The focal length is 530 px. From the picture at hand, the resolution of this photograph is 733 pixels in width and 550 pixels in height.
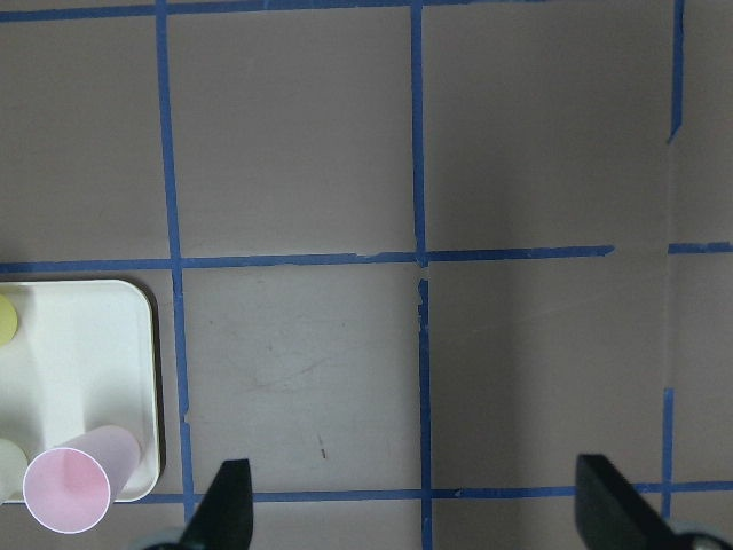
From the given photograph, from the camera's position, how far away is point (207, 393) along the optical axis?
1.741 feet

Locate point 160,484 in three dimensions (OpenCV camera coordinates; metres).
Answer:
(-0.212, 0.210, 0.539)

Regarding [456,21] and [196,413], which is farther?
[196,413]

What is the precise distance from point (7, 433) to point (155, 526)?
0.576 ft

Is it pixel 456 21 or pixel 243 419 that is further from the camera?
pixel 243 419

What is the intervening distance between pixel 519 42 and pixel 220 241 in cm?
34.0

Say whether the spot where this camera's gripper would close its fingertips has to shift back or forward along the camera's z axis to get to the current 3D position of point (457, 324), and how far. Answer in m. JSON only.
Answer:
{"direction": "forward", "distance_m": 0.361}

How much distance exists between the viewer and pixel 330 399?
530mm

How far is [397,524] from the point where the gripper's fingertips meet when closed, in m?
0.426

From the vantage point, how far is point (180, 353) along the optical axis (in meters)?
0.527

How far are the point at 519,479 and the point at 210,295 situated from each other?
1.180 feet

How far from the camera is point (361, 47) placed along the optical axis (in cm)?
49.9

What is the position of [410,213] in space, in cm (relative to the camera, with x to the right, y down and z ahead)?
(3.9, -6.1, 51.2)

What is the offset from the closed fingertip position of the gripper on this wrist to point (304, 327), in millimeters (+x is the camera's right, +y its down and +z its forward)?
(-77, -8, 363)

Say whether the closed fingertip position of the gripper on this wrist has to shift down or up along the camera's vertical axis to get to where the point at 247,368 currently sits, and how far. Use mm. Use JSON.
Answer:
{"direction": "down", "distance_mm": 33}

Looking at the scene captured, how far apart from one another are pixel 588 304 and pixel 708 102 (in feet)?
0.723

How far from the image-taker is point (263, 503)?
21.26 inches

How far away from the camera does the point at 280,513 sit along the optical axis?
1.774 ft

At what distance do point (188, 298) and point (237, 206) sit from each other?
103mm

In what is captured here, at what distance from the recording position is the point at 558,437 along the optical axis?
1.740ft

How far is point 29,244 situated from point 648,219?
1.977 ft

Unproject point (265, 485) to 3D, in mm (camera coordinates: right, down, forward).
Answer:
(-106, 211, 538)

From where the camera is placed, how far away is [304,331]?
1.719 feet

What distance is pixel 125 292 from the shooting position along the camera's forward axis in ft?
1.703
